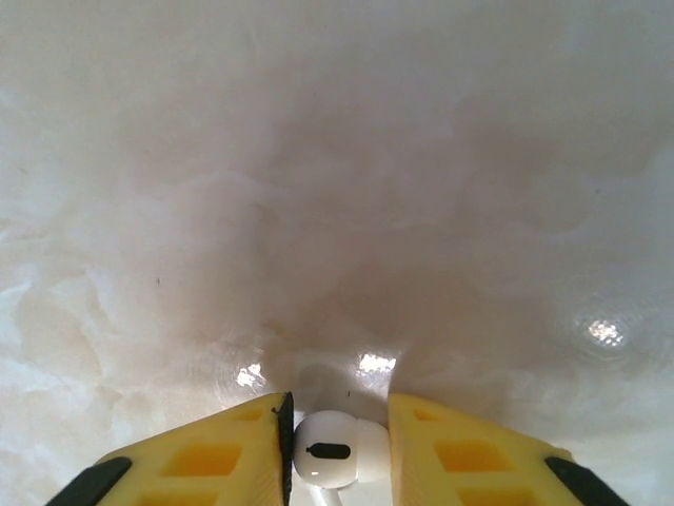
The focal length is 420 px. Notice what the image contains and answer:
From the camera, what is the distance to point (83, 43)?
75 mm

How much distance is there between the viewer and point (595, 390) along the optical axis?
8.2 centimetres

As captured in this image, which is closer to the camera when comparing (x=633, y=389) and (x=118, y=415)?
(x=633, y=389)

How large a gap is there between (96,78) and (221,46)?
2.6 centimetres

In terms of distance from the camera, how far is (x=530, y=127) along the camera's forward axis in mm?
67

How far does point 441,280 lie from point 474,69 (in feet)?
0.122

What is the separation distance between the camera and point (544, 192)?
0.070 metres

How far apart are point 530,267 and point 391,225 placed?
0.087 ft

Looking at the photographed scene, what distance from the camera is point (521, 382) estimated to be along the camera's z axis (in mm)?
84

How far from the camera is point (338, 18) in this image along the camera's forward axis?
0.066 meters

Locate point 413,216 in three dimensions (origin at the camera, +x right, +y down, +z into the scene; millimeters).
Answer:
(14, -7, 76)

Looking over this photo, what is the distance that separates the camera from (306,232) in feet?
0.265

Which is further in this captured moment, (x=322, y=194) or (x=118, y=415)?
(x=118, y=415)

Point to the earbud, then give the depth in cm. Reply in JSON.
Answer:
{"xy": [330, 451], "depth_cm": 8.8}

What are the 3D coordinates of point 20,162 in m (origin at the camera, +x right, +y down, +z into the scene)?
(-0.067, -0.020, 0.086)

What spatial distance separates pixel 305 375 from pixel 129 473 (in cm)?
4.1

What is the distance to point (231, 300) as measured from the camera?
89mm

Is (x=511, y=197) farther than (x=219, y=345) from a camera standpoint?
No
